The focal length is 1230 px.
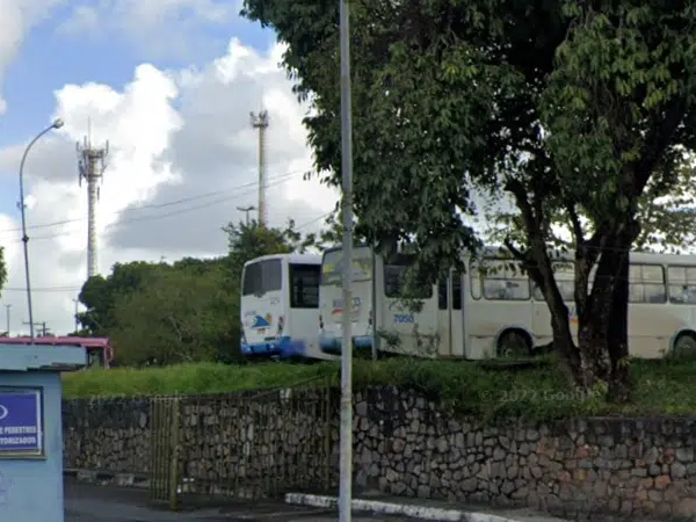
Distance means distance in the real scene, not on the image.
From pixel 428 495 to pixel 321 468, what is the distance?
9.34 ft

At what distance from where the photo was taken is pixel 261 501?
22.1 meters

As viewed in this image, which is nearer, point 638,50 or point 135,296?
point 638,50

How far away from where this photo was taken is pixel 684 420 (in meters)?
16.4

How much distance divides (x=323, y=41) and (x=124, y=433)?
13.7 metres

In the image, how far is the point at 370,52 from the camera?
18.7 metres

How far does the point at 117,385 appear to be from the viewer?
1321 inches

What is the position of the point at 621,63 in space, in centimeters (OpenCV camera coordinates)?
(361, -261, 1618)

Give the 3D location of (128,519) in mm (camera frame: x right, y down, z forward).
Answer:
(-3416, 4014, 19287)

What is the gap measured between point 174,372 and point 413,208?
15183 mm

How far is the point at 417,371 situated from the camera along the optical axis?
2105 centimetres

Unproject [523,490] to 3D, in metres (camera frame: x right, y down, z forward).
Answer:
(2.69, 3.51, 18.82)

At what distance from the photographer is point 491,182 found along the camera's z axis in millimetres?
19922

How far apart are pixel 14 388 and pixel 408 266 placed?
986 cm

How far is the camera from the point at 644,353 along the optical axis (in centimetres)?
3221

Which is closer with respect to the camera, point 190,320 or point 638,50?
point 638,50

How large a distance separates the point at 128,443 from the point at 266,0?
43.1 feet

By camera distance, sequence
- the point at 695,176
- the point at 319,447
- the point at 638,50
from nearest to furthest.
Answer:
1. the point at 638,50
2. the point at 319,447
3. the point at 695,176

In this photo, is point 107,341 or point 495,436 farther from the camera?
point 107,341

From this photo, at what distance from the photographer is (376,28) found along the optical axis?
1868 cm

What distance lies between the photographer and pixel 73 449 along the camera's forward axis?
3239 cm

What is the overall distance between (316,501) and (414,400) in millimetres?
2406

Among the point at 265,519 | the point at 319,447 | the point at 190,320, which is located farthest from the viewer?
the point at 190,320
